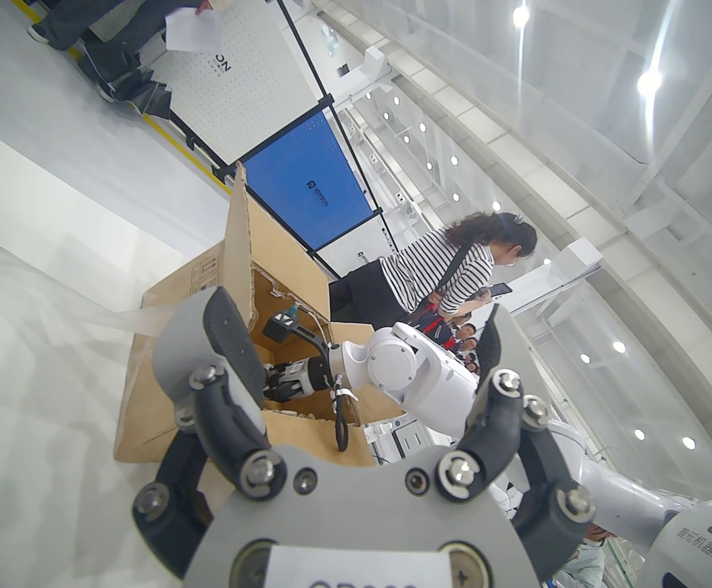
Question: Depth reading at the point at x=251, y=132?
Answer: roughly 7.1 feet

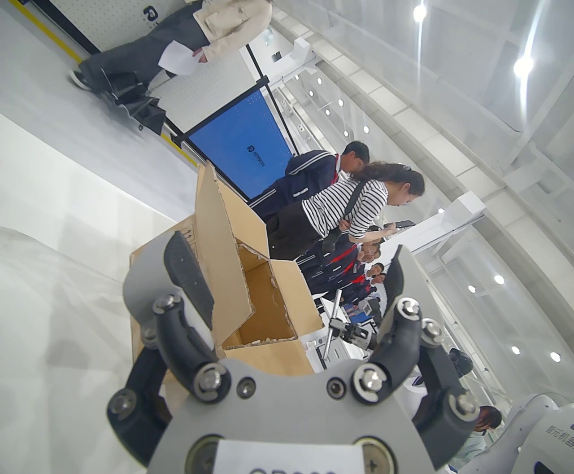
Question: Depth reading at the point at x=277, y=69?
Answer: roughly 18.0 feet

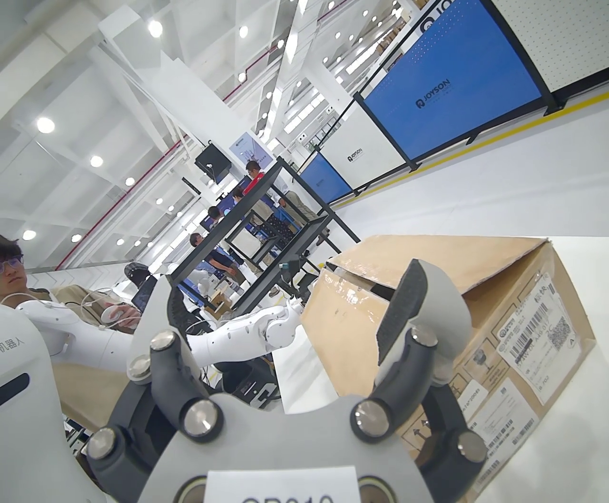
Question: Depth reading at the point at x=521, y=43?
Answer: roughly 4.5 feet

